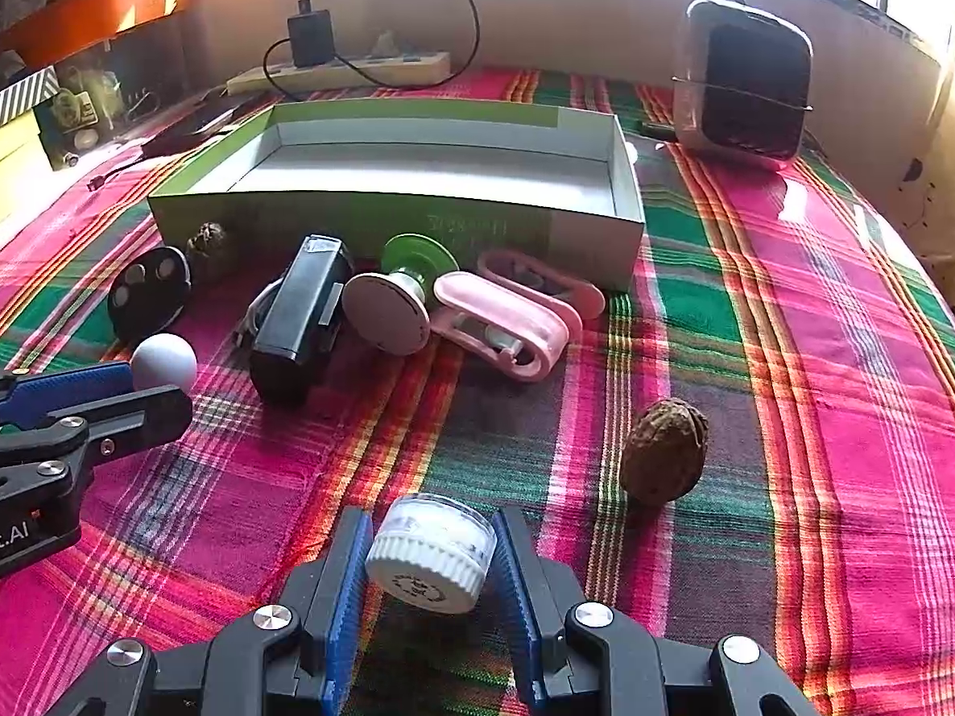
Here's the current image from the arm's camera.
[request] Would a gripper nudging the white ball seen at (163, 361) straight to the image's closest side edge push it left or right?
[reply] left
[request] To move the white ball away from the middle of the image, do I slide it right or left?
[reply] left
